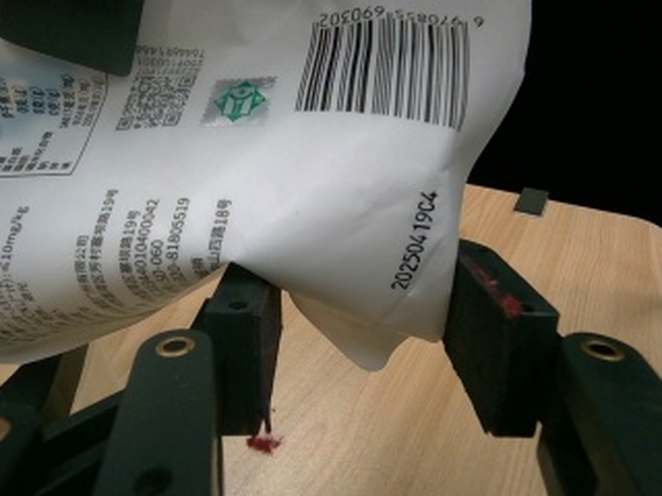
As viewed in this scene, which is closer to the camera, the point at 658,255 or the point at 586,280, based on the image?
the point at 586,280

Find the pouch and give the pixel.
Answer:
(187, 176)

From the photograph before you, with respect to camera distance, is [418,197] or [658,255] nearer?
[418,197]

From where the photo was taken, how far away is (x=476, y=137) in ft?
0.252

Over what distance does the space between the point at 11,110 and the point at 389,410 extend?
0.177 metres

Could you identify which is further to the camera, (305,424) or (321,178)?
(305,424)

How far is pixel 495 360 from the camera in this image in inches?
2.92

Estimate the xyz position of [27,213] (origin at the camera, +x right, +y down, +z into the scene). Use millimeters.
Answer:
(-62, -7, 90)

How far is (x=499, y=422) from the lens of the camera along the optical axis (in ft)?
0.247

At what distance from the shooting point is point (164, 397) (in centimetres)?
5.3

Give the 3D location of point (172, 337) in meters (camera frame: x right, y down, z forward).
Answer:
(-0.024, 0.013, 0.066)

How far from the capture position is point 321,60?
78 mm

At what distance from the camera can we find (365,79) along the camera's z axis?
0.075 metres

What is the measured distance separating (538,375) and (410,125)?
4.5 cm

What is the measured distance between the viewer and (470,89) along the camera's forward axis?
2.92 inches

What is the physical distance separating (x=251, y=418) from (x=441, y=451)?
136 mm

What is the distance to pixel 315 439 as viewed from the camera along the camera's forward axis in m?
0.189

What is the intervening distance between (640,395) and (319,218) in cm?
5.0
